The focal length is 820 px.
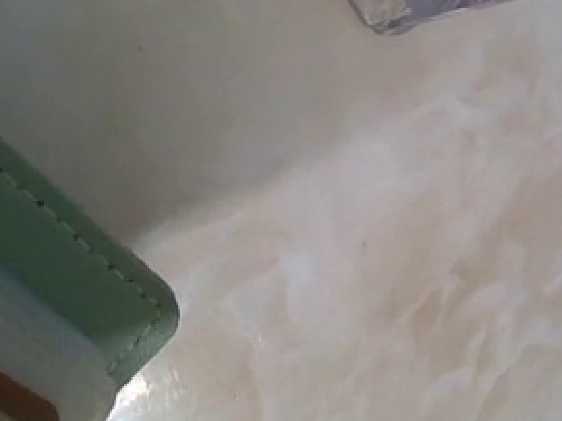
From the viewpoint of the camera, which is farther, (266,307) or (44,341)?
(266,307)

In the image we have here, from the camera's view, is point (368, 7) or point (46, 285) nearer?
point (46, 285)

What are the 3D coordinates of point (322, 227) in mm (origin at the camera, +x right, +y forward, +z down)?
(7, 131, 3)

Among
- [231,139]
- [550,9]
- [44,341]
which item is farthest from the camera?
[550,9]

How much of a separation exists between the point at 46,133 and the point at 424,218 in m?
0.071

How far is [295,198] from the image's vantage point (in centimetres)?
12.6

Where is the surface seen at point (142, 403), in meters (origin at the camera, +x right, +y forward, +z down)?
(-0.019, 0.117, 0.027)

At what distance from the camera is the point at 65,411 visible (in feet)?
0.283

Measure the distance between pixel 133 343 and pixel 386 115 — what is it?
59mm

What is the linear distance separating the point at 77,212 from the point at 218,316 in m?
0.034

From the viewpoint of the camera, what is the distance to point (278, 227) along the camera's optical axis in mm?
125

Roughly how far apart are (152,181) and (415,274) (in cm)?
5.8

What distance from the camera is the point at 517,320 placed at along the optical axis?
17.2 cm

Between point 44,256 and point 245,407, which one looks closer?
point 44,256

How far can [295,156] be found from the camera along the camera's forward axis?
12.4 cm

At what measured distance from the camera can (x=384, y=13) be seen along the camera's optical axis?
13.0 cm

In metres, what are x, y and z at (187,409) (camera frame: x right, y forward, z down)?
(-0.013, 0.122, 0.029)

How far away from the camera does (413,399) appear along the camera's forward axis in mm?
155

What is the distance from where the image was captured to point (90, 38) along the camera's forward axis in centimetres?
10.1

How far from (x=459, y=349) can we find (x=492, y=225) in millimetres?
26

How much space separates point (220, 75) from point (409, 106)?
0.128 ft

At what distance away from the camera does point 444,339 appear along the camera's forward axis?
157 mm

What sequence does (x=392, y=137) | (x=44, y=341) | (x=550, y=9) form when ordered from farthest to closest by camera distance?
(x=550, y=9), (x=392, y=137), (x=44, y=341)
